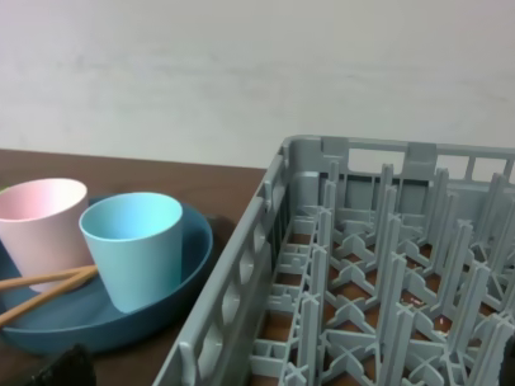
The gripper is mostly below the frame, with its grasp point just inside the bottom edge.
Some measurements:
the plate at 160,311 vs the rack at 230,330 gripper proximity	rack
